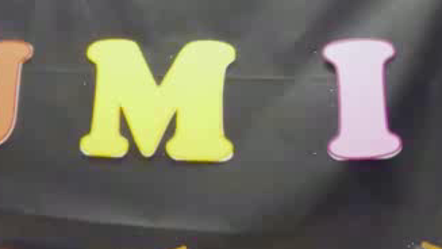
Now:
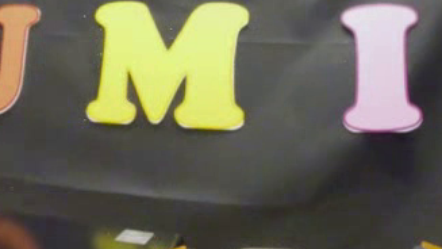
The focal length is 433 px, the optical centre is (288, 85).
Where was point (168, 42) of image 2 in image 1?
[158, 79]
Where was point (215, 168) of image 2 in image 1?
[206, 198]
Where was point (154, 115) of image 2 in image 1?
[146, 148]
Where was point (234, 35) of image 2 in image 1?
[222, 72]
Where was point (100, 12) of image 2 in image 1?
[92, 49]
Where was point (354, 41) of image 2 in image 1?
[336, 75]
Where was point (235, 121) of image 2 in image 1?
[225, 153]
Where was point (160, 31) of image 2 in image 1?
[150, 68]
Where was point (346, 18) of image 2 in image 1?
[328, 53]
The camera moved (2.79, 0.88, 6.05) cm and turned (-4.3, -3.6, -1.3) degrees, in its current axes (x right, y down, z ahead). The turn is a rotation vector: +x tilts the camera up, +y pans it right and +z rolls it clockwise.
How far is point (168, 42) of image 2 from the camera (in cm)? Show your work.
Match in image 1: (158, 79)
Lens distortion: too large to triangulate
Estimated depth ≈ 92.7 cm
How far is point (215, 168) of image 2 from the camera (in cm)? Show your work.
Match in image 1: (206, 198)
Lens distortion: too large to triangulate
Estimated depth ≈ 92.1 cm
